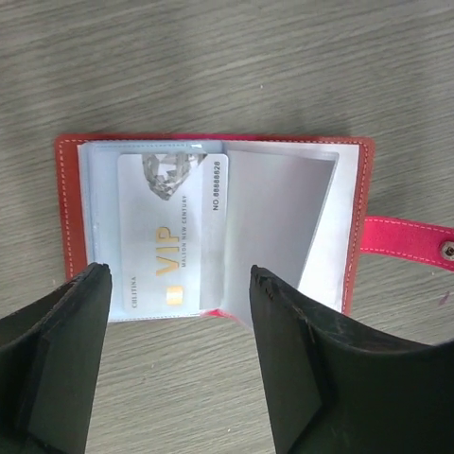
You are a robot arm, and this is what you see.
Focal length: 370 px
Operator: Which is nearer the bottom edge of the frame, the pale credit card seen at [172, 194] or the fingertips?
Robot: the fingertips
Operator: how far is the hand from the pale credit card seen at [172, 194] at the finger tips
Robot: roughly 5.0 cm
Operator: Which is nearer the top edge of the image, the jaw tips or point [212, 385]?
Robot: the jaw tips
